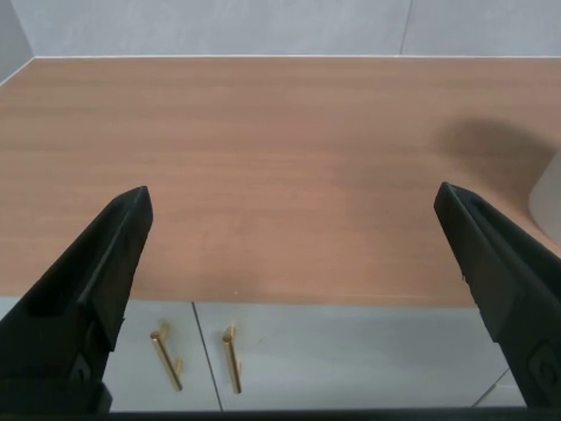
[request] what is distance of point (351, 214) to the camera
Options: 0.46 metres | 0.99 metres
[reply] 0.46 metres
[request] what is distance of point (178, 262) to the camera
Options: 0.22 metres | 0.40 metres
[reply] 0.40 metres
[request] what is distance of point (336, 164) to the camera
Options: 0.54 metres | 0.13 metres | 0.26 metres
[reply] 0.54 metres
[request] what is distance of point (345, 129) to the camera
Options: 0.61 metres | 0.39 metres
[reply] 0.61 metres
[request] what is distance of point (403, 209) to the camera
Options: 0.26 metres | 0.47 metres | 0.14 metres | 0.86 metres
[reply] 0.47 metres
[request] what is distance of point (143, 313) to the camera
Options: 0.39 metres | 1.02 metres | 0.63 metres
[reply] 0.39 metres
